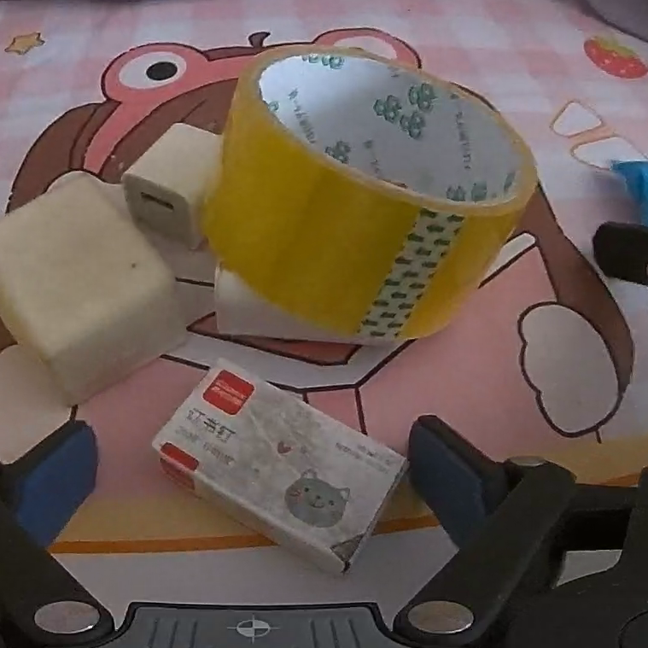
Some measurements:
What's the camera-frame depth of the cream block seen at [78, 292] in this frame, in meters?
Roughly 0.156 meters.
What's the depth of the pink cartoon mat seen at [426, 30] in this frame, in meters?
Roughly 0.286 meters.
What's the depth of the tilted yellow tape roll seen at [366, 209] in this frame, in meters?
Roughly 0.133 meters.
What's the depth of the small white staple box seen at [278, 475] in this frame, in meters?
Roughly 0.140 meters.
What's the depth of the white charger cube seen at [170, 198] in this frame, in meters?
Roughly 0.183 meters.
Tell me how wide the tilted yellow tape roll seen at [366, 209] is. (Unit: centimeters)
Approximately 7.4 centimeters.
